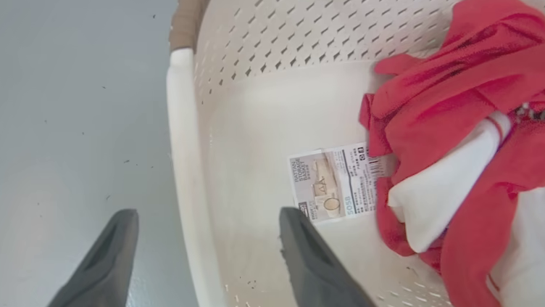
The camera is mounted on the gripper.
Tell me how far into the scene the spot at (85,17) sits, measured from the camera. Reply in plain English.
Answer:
Close to 24.8 cm.
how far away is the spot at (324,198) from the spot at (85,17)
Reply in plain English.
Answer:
I'd say 23.1 cm.
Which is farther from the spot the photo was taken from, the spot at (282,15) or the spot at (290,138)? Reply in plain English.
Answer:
The spot at (290,138) is the more distant one.
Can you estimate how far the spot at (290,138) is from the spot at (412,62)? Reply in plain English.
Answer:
roughly 10.3 cm
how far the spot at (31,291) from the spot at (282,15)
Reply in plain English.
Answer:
I get 24.8 cm.
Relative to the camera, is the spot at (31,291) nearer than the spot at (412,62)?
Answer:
yes
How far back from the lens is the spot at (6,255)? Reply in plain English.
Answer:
The depth is 21.7 cm.
